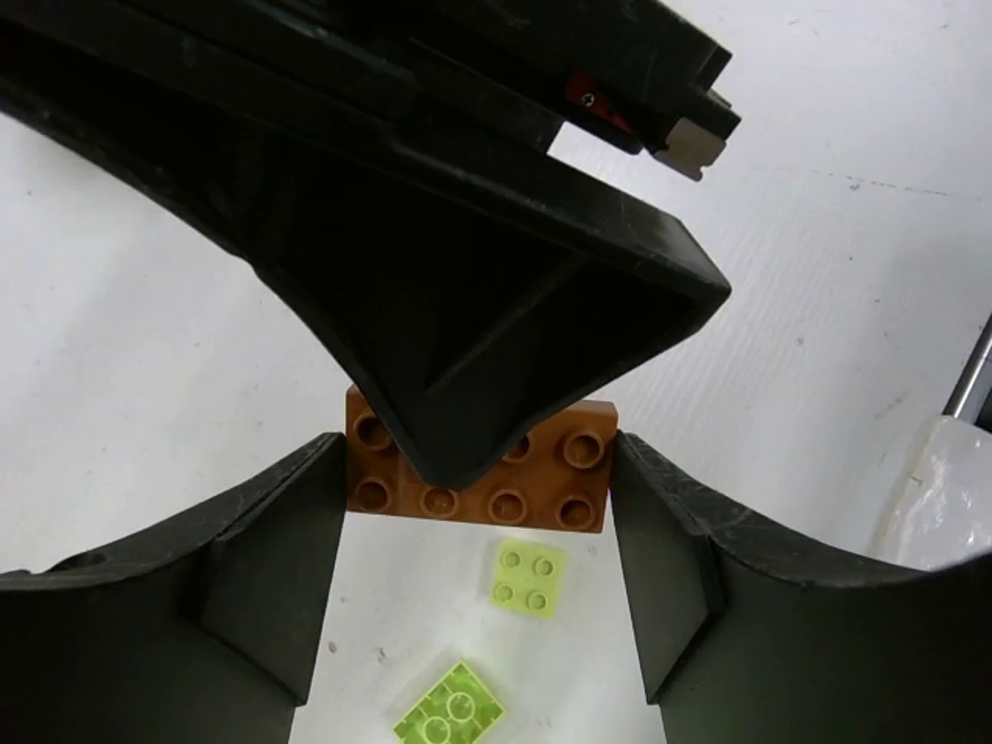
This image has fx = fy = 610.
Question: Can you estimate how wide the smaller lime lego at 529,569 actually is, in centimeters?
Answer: approx. 3.2cm

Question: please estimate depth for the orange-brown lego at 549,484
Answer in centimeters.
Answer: approx. 14.5cm

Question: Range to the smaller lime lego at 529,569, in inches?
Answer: approx. 11.3in

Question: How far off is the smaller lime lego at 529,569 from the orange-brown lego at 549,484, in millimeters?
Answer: approx. 157mm

